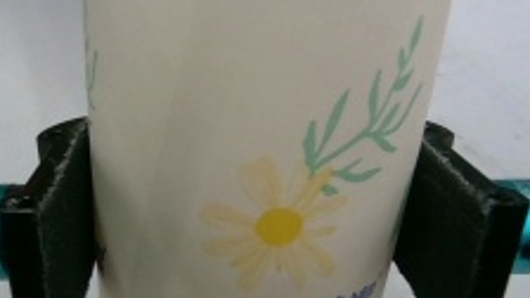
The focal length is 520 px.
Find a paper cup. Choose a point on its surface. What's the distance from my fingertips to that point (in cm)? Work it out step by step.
Where the fingertips would meet: pixel (238, 211), depth ≈ 11.2 cm
Paper cup: pixel (266, 135), depth ≈ 6.2 cm
Forward = object depth - fingertip depth = 6.2 - 11.2 = -5.0 cm
Right of the fingertips ≈ -0.1 cm
Down from the fingertips ≈ -1.2 cm
Total distance = √(forward² + right² + down²) = √((-5.0)² + (-0.1)² + (-1.2)²) = 5.1 cm
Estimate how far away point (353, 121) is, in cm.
6.3
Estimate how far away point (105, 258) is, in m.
0.080
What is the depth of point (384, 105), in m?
0.064
